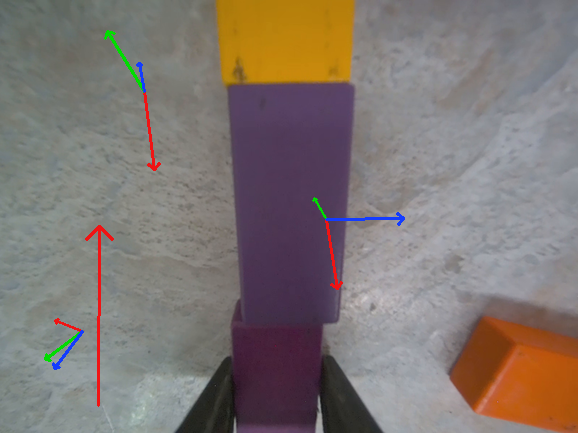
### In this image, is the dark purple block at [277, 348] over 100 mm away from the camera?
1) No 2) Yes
1) No

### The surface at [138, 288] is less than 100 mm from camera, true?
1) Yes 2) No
1) Yes

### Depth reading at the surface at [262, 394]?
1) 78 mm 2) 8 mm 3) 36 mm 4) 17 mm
1) 78 mm

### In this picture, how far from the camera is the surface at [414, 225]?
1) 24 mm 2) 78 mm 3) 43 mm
2) 78 mm

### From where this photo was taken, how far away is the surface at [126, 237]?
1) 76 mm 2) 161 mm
1) 76 mm

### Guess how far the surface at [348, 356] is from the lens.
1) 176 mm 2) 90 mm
2) 90 mm

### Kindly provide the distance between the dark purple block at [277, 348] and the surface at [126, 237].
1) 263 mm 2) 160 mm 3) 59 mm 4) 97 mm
3) 59 mm

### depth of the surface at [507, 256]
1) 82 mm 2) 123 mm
1) 82 mm

